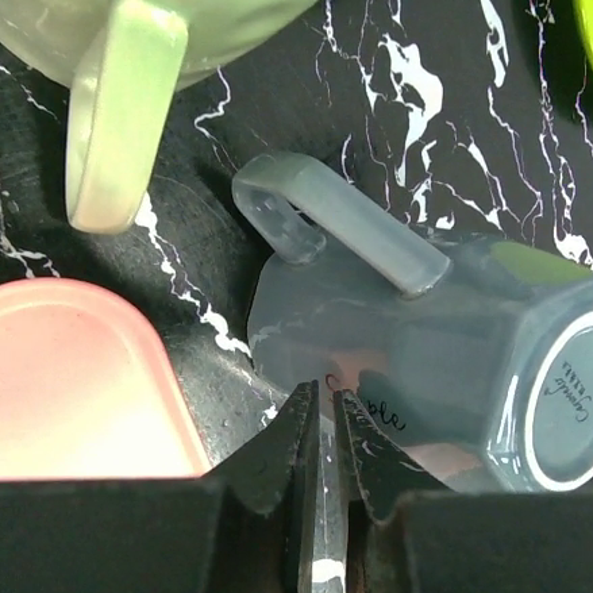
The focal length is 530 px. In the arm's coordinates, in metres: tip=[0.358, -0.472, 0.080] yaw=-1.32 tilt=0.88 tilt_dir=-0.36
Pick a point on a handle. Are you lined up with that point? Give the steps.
Handle: pixel (273, 181)
Where the gripper would land if lowered straight down: (259, 364)
Gap right in the image ≈ -0.005 m (measured parallel to the ground, though from here the point appears right of the landing spot)
Gap up in the image ≈ 0.060 m
Image right, in the arm's axes = (cos(yaw), sin(yaw)) = (cos(-1.32), sin(-1.32)) = (0.248, -0.969)
Image up, in the arm's axes = (-sin(yaw), cos(yaw)) = (0.969, 0.248)
Move = gap right · image right + gap up · image up = -0.005 · (0.248, -0.969) + 0.060 · (0.969, 0.248) = (0.057, 0.020) m
Goal = tip + move = (0.358, -0.472) + (0.057, 0.020) = (0.415, -0.452) m
Distance to move = √(0.057² + 0.020²) = 0.060 m
Lined up (within 0.02 m)? 0.060 ≥ 0.02, so no
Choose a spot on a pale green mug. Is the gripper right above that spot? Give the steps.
Pale green mug: pixel (123, 54)
Where the gripper would land if lowered straight down: (259, 364)
Gap right in the image ≈ -0.053 m
Gap up in the image ≈ 0.078 m
Image right, in the arm's axes = (cos(yaw), sin(yaw)) = (cos(-1.32), sin(-1.32)) = (0.248, -0.969)
Image up, in the arm's axes = (-sin(yaw), cos(yaw)) = (0.969, 0.248)
Move = gap right · image right + gap up · image up = -0.053 · (0.248, -0.969) + 0.078 · (0.969, 0.248) = (0.062, 0.071) m
Goal = tip + move = (0.358, -0.472) + (0.062, 0.071) = (0.420, -0.401) m
Distance to move = √(0.062² + 0.071²) = 0.094 m
Lined up (within 0.02 m)? 0.094 ≥ 0.02, so no
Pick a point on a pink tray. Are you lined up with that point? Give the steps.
Pink tray: pixel (39, 378)
Where the gripper would land if lowered straight down: (259, 364)
Gap right in the image ≈ -0.066 m
Gap up in the image ≈ 0.000 m
Image right, in the arm's axes = (cos(yaw), sin(yaw)) = (cos(-1.32), sin(-1.32)) = (0.248, -0.969)
Image up, in the arm's axes = (-sin(yaw), cos(yaw)) = (0.969, 0.248)
Move = gap right · image right + gap up · image up = -0.066 · (0.248, -0.969) + 0.000 · (0.969, 0.248) = (-0.016, 0.064) m
Goal = tip + move = (0.358, -0.472) + (-0.016, 0.064) = (0.342, -0.408) m
Distance to move = √((-0.016)² + 0.064²) = 0.066 m
Lined up (within 0.02 m)? 0.066 ≥ 0.02, so no
